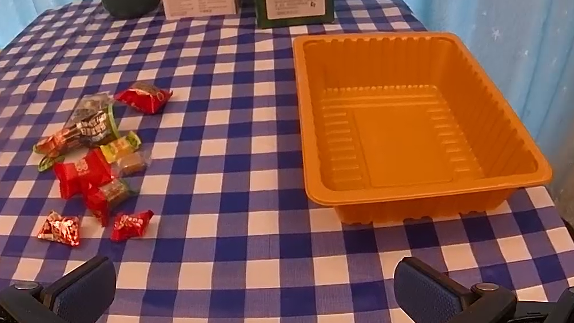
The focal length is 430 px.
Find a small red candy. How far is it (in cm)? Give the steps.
Pixel: (143, 95)
Opposite edges: (122, 90), (164, 104)
Size in pixels = √((164 - 122)² + (104 - 90)²) = 44 px
True size ≈ 5.6 cm
Distance = focal length × true size / size in pixels = 430 × 5.6 / 44 = 54.7 cm
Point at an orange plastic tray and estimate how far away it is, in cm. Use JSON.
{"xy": [406, 129], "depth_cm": 46.1}
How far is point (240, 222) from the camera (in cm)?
38.6
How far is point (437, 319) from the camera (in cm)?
9.8
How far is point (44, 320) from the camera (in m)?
0.07
